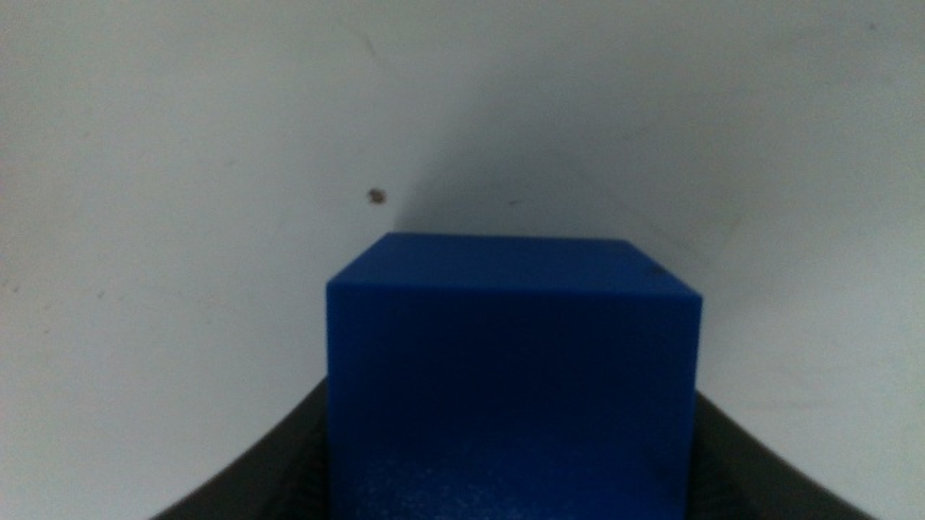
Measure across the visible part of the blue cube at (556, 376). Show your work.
True span ≈ 5.5 cm
Edge pixels: (327, 376), (694, 376)
Apparent span = 694 - 327 = 367 px
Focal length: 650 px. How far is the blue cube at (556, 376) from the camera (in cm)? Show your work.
Depth = focal length · true span / apparent span = 650 · 5.5 / 367 = 9.7 cm
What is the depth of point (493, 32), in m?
0.15
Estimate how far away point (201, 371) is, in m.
0.17
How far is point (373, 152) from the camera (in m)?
0.15
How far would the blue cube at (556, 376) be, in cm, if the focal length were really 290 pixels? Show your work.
Depth = focal length · true span / apparent span = 290 · 5.5 / 367 = 4.3 cm
